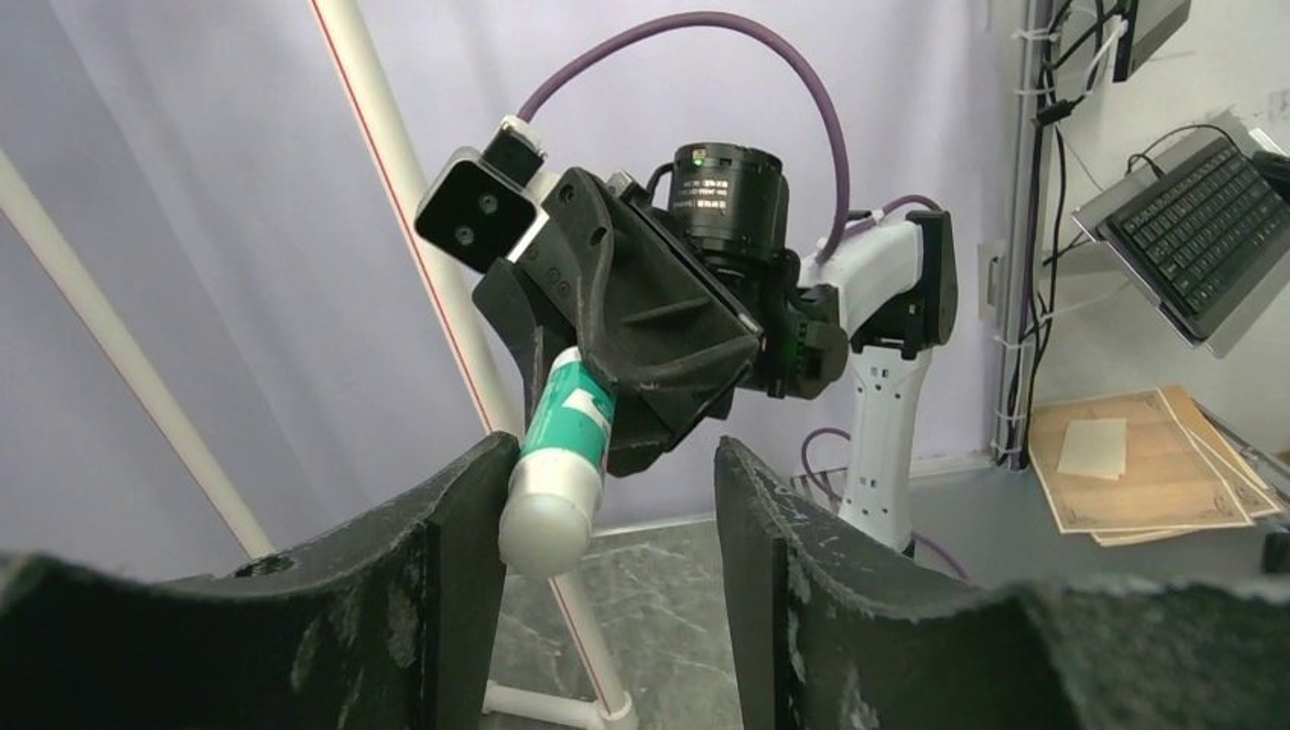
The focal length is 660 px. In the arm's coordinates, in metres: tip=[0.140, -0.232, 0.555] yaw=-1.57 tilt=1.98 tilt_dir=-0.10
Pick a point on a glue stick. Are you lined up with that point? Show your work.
Glue stick: at (560, 457)
Where the gripper would land if lowered straight down: (616, 446)
Error right in the picture ≈ -0.008 m
Error up in the picture ≈ -0.018 m
Picture right, in the arm's axes = (cos(yaw), sin(yaw)) = (cos(-1.57), sin(-1.57)) = (0.001, -1.000)
Picture up, in the arm's axes = (-sin(yaw), cos(yaw)) = (1.000, 0.001)
Move = error right × picture right + error up × picture up = -0.008 × (0.001, -1.000) + (-0.018) × (1.000, 0.001) = (-0.018, 0.008) m
Target = tip + move = (0.140, -0.232) + (-0.018, 0.008) = (0.122, -0.224) m
Length of the move = √((-0.018)² + 0.008²) = 0.01970 m
Lined up (within 0.02 m)? 0.01970 < 0.02, so yes
